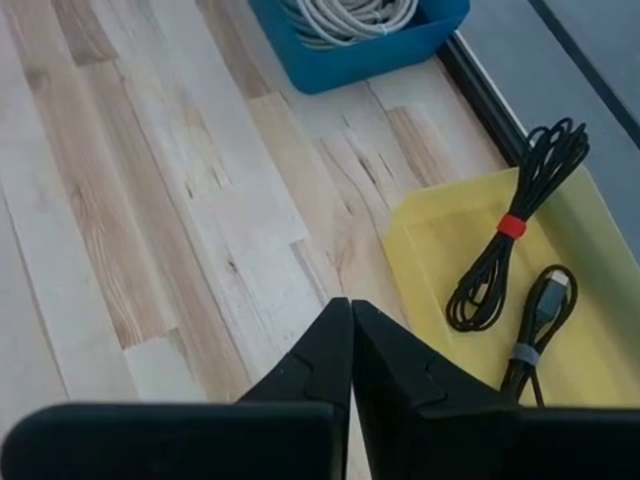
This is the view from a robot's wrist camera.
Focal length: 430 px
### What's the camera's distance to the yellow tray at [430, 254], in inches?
about 16 inches

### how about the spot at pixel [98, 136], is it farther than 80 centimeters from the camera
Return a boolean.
false

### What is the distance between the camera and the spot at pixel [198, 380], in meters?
about 0.33 meters

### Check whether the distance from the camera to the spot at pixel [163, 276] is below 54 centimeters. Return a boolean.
true

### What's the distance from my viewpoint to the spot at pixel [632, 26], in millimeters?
about 1986 millimeters

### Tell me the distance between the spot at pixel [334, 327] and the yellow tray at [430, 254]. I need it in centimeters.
about 33 centimeters

